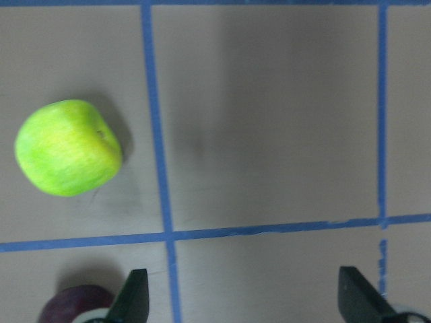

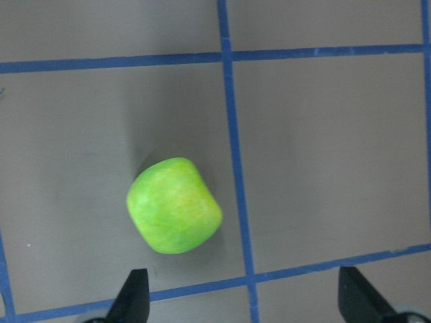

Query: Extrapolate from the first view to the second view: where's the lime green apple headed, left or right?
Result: right
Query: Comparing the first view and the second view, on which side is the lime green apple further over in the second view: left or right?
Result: right
